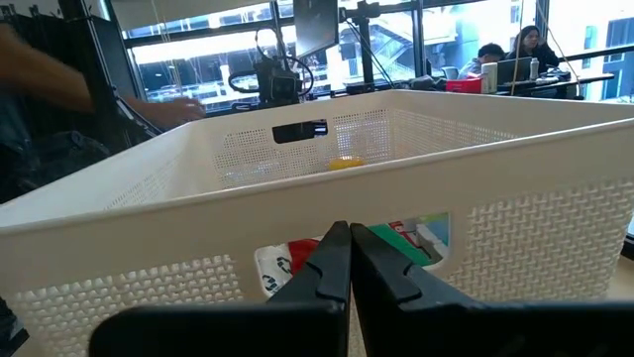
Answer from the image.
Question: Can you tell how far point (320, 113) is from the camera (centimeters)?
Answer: 46.4 cm

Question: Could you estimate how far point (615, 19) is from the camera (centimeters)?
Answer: 331.0 cm

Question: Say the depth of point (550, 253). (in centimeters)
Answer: 14.3 cm

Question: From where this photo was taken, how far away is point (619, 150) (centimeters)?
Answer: 12.8 cm

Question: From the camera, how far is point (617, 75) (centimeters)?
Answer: 334.3 cm

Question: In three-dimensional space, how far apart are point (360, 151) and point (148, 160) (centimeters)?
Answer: 29.2 cm

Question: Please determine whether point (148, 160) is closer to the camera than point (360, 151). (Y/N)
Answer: Y

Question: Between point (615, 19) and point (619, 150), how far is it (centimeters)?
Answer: 461.7 cm

